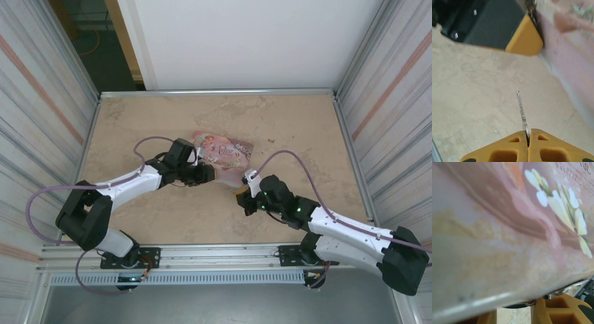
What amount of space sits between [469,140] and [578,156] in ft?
0.827

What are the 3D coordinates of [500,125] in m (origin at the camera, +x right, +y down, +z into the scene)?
(-0.018, 0.069, 0.271)

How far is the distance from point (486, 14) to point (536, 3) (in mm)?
44

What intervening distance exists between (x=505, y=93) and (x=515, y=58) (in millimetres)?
71

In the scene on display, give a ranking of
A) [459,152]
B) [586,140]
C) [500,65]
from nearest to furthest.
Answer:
[586,140]
[459,152]
[500,65]

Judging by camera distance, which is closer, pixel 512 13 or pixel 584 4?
pixel 584 4

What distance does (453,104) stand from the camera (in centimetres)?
34.4

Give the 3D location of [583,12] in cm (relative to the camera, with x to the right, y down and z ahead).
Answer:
(5.0, -4.9, 11.6)

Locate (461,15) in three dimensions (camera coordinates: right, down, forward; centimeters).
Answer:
(-4.3, -5.5, 14.5)

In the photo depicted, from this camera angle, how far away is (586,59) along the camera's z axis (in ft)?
0.373

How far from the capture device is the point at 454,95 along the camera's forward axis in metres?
0.354

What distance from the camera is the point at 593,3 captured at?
121 mm

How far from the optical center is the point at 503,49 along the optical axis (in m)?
0.149

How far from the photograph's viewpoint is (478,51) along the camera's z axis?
383mm

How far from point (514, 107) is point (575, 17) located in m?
0.186

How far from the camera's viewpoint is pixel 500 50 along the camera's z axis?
14.9cm

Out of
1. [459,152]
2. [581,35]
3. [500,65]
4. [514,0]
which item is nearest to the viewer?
[581,35]

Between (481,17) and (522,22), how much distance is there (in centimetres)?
3.4

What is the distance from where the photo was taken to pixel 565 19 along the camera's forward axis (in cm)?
11.7

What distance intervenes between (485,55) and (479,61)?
0.061 feet

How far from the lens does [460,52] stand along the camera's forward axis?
1.361 feet

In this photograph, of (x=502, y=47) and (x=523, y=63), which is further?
(x=523, y=63)

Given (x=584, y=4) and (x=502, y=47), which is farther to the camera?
(x=502, y=47)
